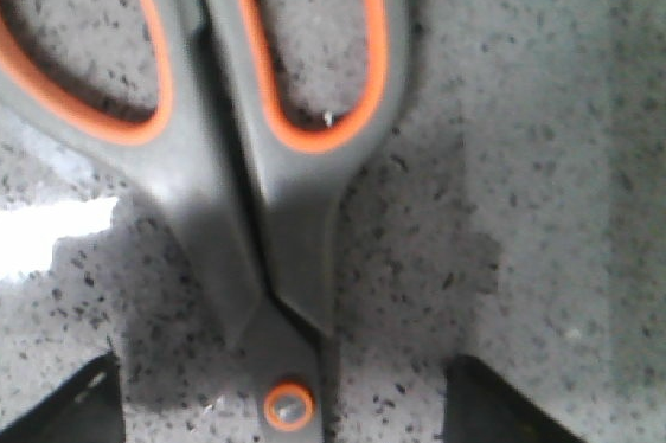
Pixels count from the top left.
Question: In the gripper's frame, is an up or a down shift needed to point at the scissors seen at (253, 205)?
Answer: up

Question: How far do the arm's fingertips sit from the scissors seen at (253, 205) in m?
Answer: 0.040

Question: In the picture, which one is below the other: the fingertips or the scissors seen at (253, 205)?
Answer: the fingertips

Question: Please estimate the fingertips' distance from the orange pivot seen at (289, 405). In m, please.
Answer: 0.007

